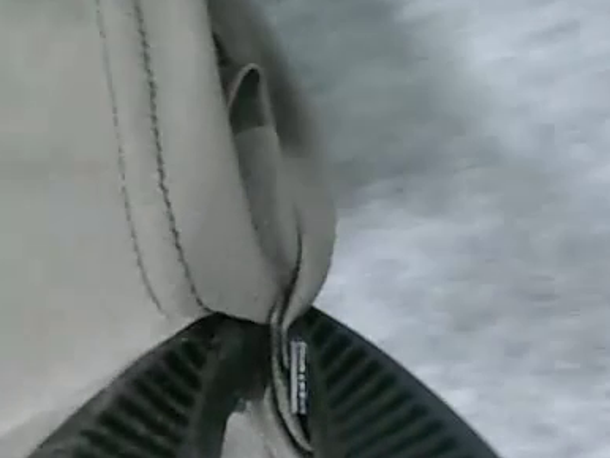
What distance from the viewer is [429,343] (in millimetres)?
201

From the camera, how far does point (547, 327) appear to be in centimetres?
19.6

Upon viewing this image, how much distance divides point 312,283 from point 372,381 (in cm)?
3.4

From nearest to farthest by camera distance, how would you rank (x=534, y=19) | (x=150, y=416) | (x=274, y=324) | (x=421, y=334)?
1. (x=150, y=416)
2. (x=274, y=324)
3. (x=534, y=19)
4. (x=421, y=334)

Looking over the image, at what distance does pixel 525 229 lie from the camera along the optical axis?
7.31 inches

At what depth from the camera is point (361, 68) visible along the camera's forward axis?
0.174m

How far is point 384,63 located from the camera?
173 millimetres

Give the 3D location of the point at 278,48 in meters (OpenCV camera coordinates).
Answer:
(-0.006, -0.043, 0.169)

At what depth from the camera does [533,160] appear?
179mm

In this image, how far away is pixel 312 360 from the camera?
118 mm

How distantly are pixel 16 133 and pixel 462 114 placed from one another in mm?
106

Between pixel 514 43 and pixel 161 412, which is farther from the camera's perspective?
pixel 514 43

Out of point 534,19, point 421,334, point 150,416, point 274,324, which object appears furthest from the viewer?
point 421,334

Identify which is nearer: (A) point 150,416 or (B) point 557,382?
(A) point 150,416

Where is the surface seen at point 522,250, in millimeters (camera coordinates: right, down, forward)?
(57, 6, 188)

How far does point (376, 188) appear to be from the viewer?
185 mm

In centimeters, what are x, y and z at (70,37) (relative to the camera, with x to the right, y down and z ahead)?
(-5.3, -4.3, 16.3)

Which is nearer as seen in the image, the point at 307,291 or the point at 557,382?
the point at 307,291

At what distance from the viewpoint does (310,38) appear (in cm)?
17.3

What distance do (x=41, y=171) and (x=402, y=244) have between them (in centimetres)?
9.2

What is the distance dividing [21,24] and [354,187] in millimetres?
88

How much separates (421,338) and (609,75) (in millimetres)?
84
